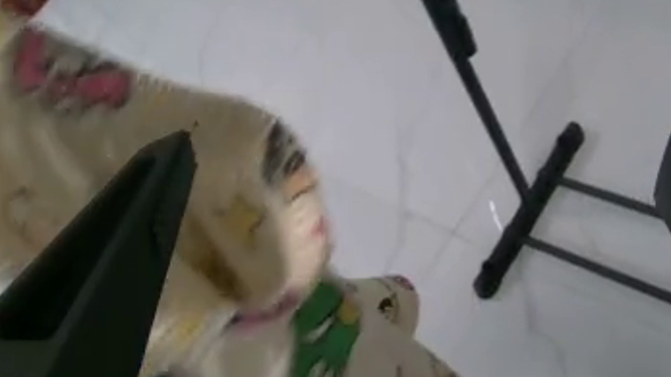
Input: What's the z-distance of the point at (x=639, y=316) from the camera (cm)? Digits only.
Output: 101.7
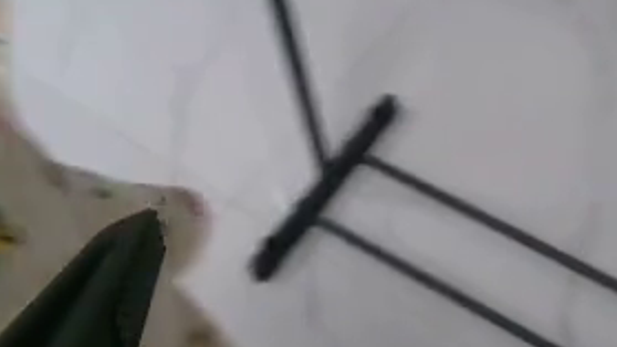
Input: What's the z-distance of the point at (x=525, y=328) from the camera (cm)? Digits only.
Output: 102.8
